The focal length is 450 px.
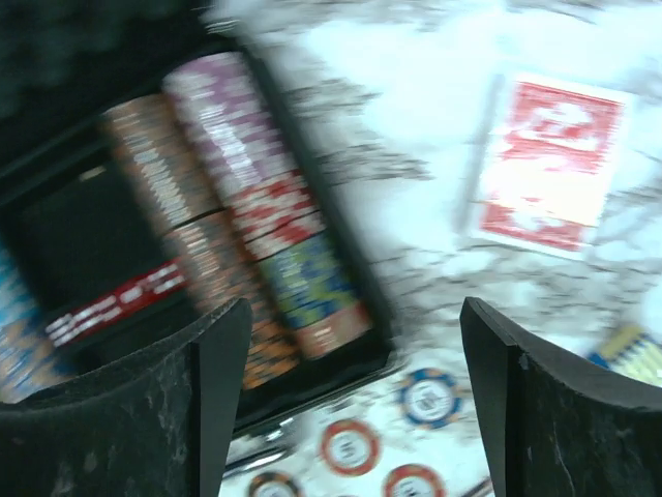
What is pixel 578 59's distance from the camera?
23.2cm

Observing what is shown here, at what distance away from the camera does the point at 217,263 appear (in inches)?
9.58

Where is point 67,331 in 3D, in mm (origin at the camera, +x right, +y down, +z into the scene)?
(-160, 51, 289)

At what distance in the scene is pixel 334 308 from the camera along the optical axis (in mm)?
235

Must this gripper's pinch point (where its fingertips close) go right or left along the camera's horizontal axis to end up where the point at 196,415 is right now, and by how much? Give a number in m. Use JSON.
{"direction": "left", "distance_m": 0.040}

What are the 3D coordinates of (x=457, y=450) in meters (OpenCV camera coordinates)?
(0.082, 0.130, 0.280)

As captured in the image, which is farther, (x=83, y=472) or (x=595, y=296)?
(x=595, y=296)

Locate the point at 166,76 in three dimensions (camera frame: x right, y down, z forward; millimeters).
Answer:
(-83, -88, 238)

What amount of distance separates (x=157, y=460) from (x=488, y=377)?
7.7 centimetres

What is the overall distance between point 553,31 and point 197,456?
0.26 m

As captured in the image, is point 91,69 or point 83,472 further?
point 91,69

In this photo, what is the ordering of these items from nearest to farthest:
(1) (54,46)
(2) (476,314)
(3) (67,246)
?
1. (2) (476,314)
2. (1) (54,46)
3. (3) (67,246)

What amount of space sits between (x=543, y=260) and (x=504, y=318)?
0.513ft

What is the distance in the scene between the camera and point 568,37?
9.12 inches

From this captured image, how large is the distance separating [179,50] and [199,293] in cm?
12.6

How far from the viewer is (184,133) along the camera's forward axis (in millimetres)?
247

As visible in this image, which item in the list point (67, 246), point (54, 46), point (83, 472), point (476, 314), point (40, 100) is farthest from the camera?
point (67, 246)

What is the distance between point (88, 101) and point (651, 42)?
30.1 cm

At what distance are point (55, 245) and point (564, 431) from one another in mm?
320

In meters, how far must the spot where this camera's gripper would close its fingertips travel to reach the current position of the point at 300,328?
0.10

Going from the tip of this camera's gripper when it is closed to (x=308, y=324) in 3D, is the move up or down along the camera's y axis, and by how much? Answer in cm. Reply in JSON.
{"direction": "down", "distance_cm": 2.0}

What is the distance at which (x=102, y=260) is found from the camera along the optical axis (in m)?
0.30

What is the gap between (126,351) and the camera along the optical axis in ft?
1.01

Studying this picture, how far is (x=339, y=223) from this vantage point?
0.780 ft

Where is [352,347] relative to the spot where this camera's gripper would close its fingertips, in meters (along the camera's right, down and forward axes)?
(0.003, 0.034, 0.096)

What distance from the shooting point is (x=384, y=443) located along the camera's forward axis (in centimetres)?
28.9

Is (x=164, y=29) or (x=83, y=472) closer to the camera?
(x=83, y=472)
